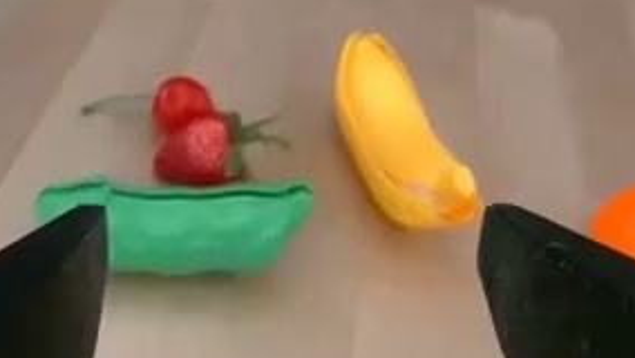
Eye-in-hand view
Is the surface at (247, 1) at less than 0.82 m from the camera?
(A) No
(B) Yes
B
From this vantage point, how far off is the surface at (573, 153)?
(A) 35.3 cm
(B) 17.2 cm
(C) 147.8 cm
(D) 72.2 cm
A
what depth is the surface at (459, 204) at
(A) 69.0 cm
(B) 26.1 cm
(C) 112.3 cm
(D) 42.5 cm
B
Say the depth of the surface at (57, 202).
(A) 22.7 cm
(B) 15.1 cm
A
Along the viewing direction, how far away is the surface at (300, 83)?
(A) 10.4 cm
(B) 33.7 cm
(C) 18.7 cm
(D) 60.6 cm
B
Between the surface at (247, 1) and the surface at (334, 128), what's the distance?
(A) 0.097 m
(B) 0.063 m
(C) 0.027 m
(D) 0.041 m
A
